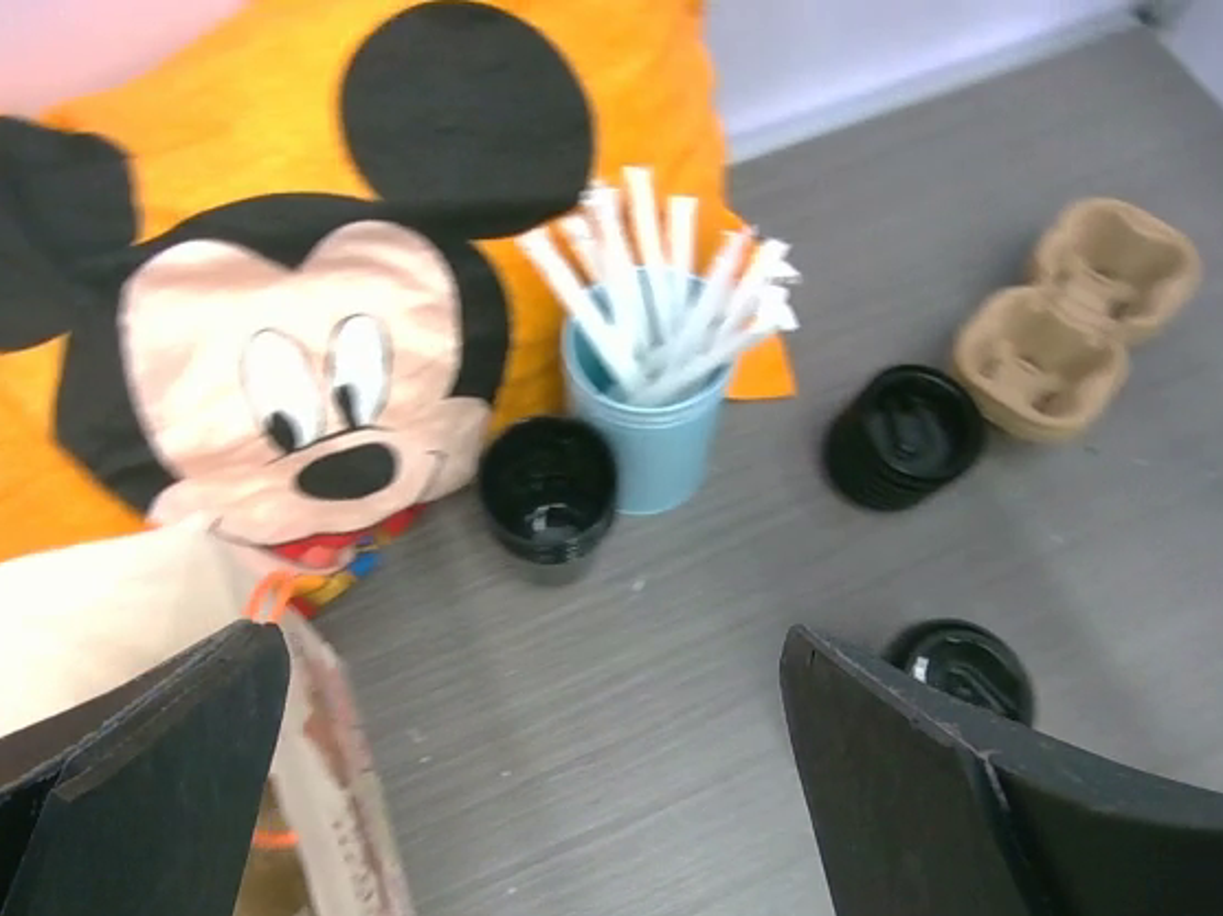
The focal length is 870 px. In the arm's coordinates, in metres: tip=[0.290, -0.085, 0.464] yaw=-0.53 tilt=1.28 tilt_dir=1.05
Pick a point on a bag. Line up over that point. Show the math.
Bag: pixel (49, 631)
Going straight down, the gripper lands at: (574, 828)
Offset right in the picture ≈ -0.242 m
Offset up in the picture ≈ 0.075 m
Picture right, in the arm's axes = (cos(yaw), sin(yaw)) = (cos(-0.53), sin(-0.53)) = (0.863, -0.506)
Picture up, in the arm's axes = (-sin(yaw), cos(yaw)) = (0.506, 0.863)
Move = offset right * picture right + offset up * picture up = -0.242 * (0.863, -0.506) + 0.075 * (0.506, 0.863) = (-0.171, 0.187) m
New position = tip + move = (0.290, -0.085) + (-0.171, 0.187) = (0.119, 0.102) m
Distance to move = sqrt((-0.171)^2 + 0.187^2) = 0.253 m
Lined up before moving (within 0.02 m)? 0.253 >= 0.02, so no
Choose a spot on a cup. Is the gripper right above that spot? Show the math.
Cup: pixel (545, 484)
Going straight down, the gripper lands at: (574, 828)
Offset right in the picture ≈ -0.015 m
Offset up in the picture ≈ 0.221 m
Picture right, in the arm's axes = (cos(yaw), sin(yaw)) = (cos(-0.53), sin(-0.53)) = (0.863, -0.506)
Picture up, in the arm's axes = (-sin(yaw), cos(yaw)) = (0.506, 0.863)
Move = offset right * picture right + offset up * picture up = -0.015 * (0.863, -0.506) + 0.221 * (0.506, 0.863) = (0.099, 0.198) m
New position = tip + move = (0.290, -0.085) + (0.099, 0.198) = (0.389, 0.113) m
Distance to move = sqrt(0.099^2 + 0.198^2) = 0.221 m
Lined up (within 0.02 m)? 0.221 >= 0.02, so no
